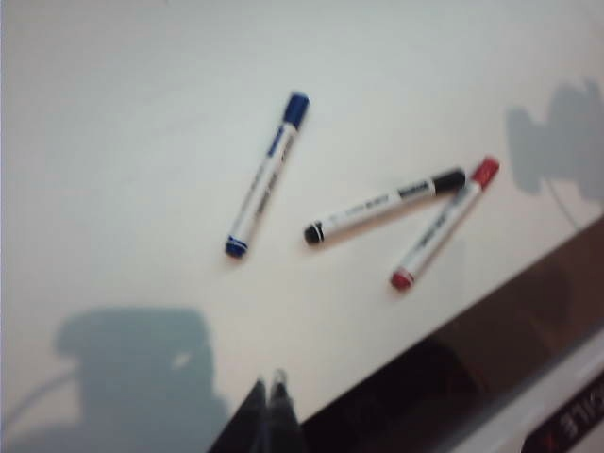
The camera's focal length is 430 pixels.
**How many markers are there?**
Three

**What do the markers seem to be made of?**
Plastic

**hey which is further back, point (x=73, y=344) or point (x=72, y=80)**
Point (x=72, y=80)

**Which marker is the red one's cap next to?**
The black marker

**Which of point (x=364, y=406) and point (x=212, y=55) is the camera farther from?**
Point (x=212, y=55)

**Does the blue marker at (x=267, y=175) or point (x=551, y=115) sit farther from the camera?**
Point (x=551, y=115)

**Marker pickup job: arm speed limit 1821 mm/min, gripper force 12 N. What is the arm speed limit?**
The arm speed limit is 1821 mm/min.

